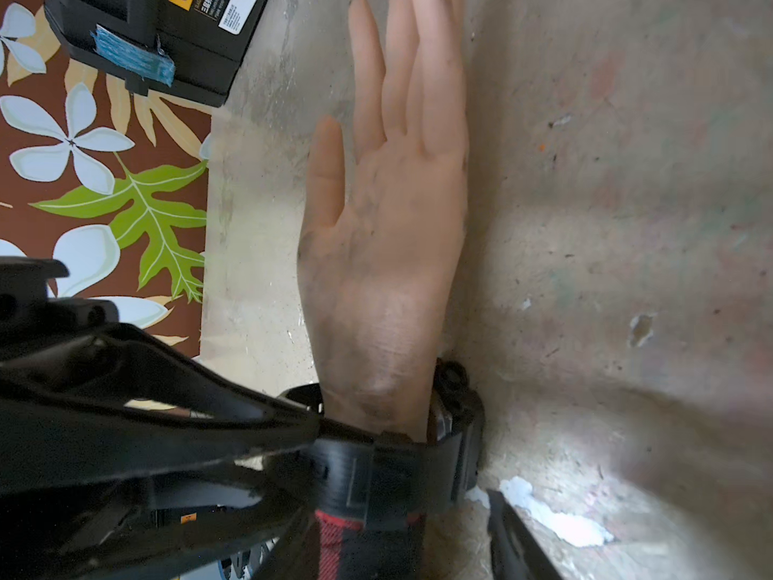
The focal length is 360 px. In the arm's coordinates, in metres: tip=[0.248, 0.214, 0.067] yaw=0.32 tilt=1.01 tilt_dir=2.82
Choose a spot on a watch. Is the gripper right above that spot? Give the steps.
Watch: at (457, 438)
Going straight down, the gripper lands at: (532, 476)
Error right in the image ≈ -0.011 m
Error up in the image ≈ 0.015 m
Image right, in the arm's axes = (cos(yaw), sin(yaw)) = (cos(0.32), sin(0.32)) = (0.949, 0.315)
Image up, in the arm's axes = (-sin(yaw), cos(yaw)) = (-0.315, 0.949)
Move = error right × image right + error up × image up = -0.011 × (0.949, 0.315) + 0.015 × (-0.315, 0.949) = (-0.015, 0.011) m
Target = tip + move = (0.248, 0.214) + (-0.015, 0.011) = (0.233, 0.225) m
Distance to move = √((-0.015)² + 0.011²) = 0.019 m
Lined up (within 0.02 m)? 0.019 < 0.02, so yes
